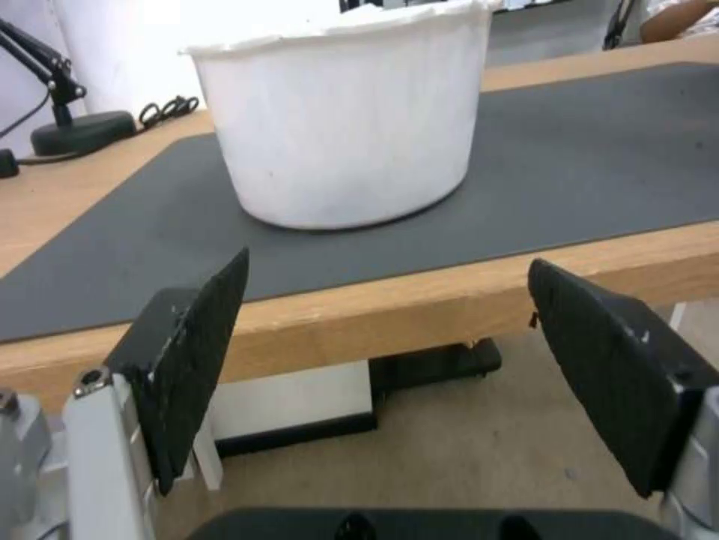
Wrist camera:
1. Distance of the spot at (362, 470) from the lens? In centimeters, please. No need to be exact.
103 cm.
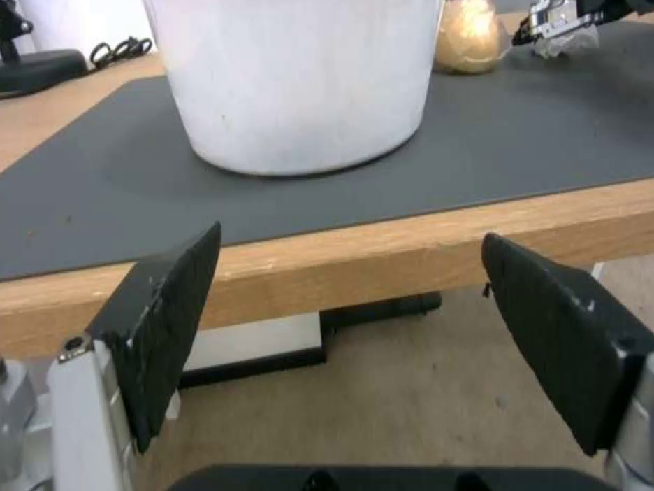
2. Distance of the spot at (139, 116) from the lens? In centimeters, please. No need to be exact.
36 cm.
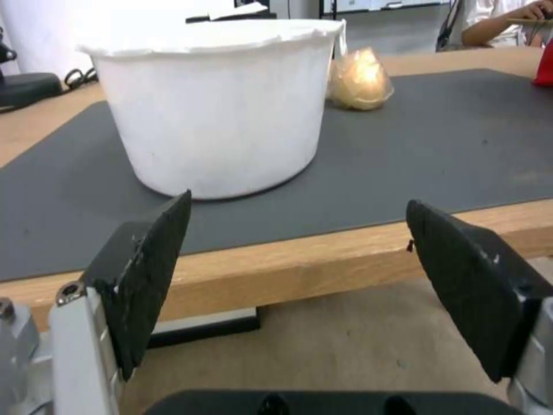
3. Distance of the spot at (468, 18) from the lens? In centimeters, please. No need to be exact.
174 cm.
